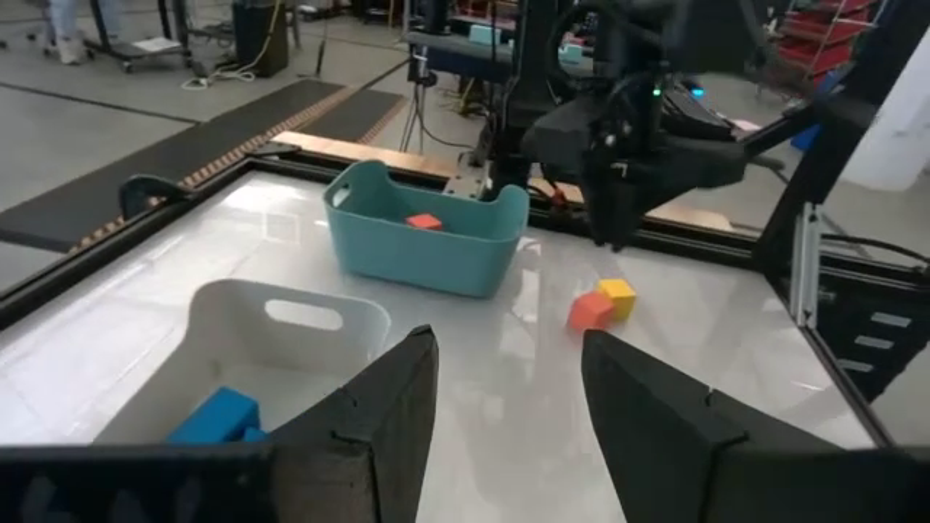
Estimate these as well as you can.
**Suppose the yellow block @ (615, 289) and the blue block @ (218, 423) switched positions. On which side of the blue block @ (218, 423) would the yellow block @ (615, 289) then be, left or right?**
Left.

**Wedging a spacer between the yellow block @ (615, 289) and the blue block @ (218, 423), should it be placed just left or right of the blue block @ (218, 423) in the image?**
Right.

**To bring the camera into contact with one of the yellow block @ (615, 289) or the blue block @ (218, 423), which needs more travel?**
The yellow block.

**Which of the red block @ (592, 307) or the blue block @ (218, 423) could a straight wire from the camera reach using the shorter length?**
The blue block.

